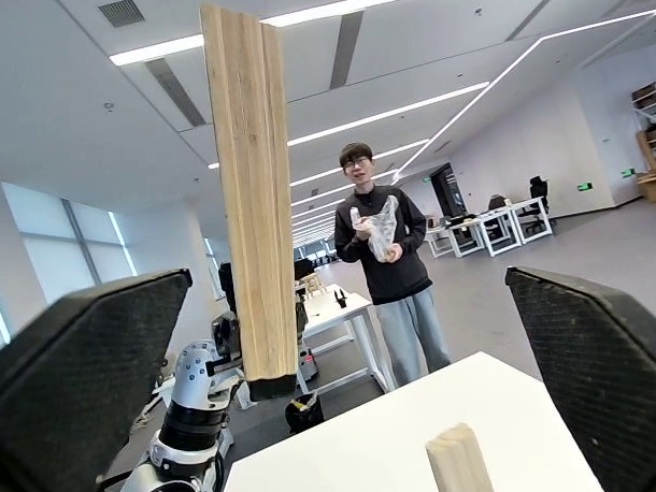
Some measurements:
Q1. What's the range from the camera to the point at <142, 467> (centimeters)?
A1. 35.2 centimeters

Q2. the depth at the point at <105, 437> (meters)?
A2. 0.064 meters

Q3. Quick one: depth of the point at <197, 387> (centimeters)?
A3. 32.6 centimeters

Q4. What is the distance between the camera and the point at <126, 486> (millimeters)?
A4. 337 millimeters

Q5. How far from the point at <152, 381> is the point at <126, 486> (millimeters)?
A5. 377 millimeters

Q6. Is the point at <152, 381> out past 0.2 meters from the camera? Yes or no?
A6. No

